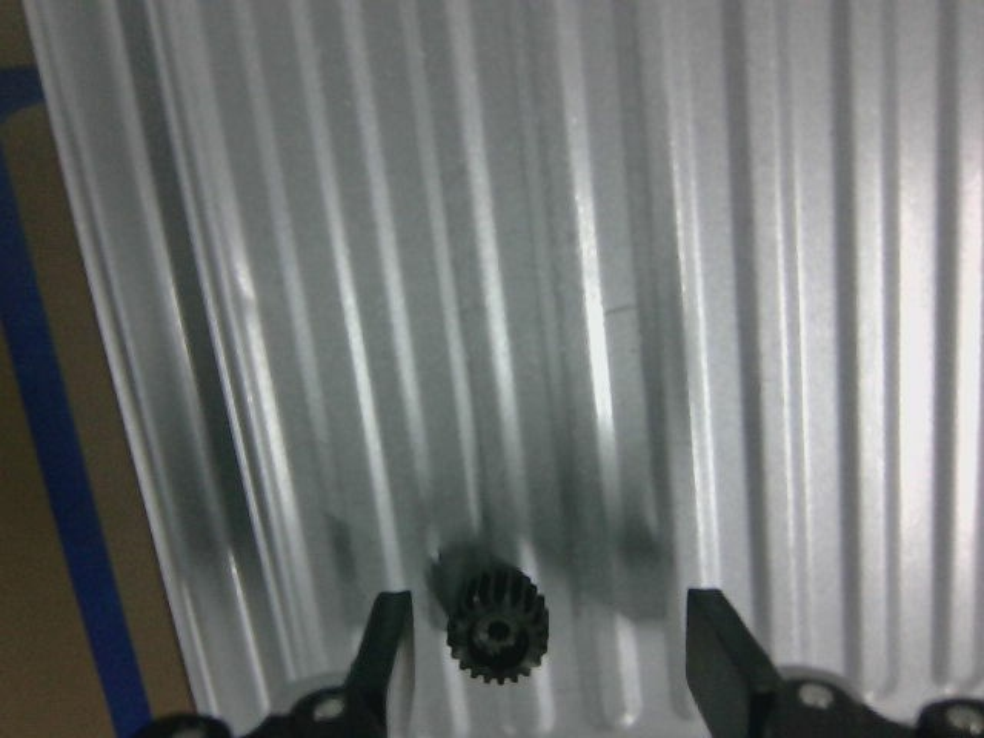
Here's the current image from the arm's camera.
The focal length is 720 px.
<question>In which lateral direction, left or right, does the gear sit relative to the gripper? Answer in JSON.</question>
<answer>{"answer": "left"}</answer>
